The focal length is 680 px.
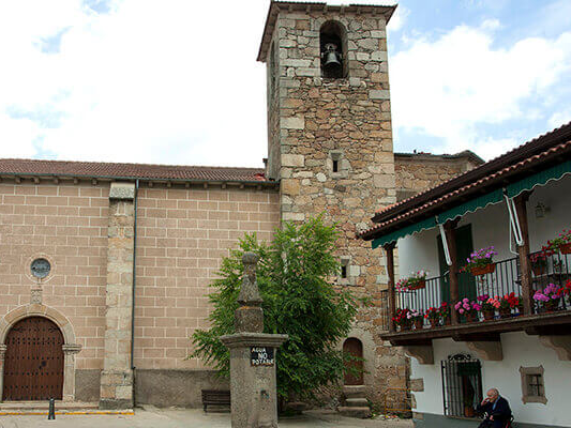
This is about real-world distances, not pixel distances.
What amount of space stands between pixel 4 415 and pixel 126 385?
9.34 ft

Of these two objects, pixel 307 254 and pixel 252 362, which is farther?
pixel 307 254

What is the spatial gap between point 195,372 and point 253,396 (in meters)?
9.62

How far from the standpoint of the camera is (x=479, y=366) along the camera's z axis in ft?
38.6

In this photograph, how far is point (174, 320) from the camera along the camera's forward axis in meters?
17.9

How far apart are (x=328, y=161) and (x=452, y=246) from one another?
8466 mm

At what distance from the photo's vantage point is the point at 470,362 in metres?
11.9

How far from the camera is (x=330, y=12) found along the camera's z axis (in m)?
20.5

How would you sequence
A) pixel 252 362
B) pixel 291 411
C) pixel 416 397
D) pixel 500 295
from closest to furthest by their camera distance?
pixel 252 362, pixel 500 295, pixel 416 397, pixel 291 411

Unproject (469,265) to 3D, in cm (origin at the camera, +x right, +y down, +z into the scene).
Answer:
(289, 82, 1092)

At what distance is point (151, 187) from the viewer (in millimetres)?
18704

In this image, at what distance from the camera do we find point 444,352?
1257 centimetres

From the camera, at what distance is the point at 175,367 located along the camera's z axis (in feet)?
57.7

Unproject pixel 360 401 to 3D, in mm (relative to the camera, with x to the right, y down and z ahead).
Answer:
(1881, 4738, 17329)

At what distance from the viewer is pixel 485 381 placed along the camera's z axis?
11377 mm

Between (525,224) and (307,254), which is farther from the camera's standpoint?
(307,254)

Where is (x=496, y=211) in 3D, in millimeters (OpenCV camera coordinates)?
(3580, -46, 11834)

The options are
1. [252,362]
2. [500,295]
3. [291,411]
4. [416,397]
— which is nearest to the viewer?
[252,362]

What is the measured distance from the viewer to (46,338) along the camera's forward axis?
17336mm

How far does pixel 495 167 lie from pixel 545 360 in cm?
303

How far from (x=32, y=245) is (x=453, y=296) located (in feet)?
37.7

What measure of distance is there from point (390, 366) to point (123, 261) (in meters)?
7.46

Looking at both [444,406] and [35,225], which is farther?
[35,225]
